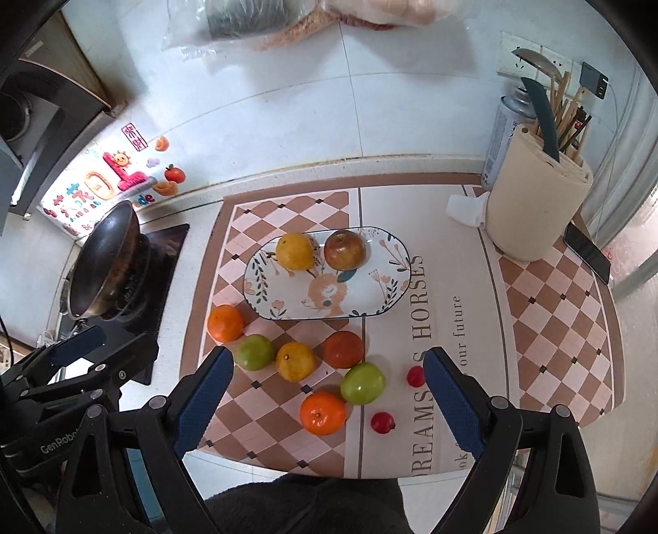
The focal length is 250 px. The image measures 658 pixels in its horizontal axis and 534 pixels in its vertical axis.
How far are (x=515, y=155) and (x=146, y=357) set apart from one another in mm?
453

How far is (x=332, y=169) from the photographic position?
49.3 cm

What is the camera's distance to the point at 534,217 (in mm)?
275

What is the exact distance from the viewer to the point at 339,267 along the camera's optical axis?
14.93 inches

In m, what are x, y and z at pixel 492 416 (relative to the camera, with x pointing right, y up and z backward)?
(0.054, -0.045, -0.061)

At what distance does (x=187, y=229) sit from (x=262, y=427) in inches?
19.01

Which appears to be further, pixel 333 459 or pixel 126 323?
pixel 126 323

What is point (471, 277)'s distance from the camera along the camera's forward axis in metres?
0.37

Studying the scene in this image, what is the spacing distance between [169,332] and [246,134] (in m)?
0.42

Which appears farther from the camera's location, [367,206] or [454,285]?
[367,206]

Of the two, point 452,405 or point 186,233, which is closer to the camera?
point 452,405

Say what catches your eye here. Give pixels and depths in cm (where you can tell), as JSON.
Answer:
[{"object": "green apple", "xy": [255, 352], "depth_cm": 34.0}, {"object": "phone", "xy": [586, 252]}, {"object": "beige utensil holder", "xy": [534, 205], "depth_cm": 26.0}, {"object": "yellow citrus", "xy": [294, 361], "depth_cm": 31.6}, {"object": "yellow fruit", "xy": [295, 251], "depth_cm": 38.1}, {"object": "black wok", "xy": [103, 263]}]

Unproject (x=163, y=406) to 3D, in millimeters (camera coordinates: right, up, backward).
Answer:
(-56, -43, -65)

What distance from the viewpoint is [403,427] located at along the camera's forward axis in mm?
296

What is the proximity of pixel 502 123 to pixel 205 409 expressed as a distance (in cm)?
51.5

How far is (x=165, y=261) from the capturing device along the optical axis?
519 millimetres

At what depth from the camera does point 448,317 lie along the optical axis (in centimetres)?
35.0

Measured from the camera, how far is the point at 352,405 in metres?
0.32
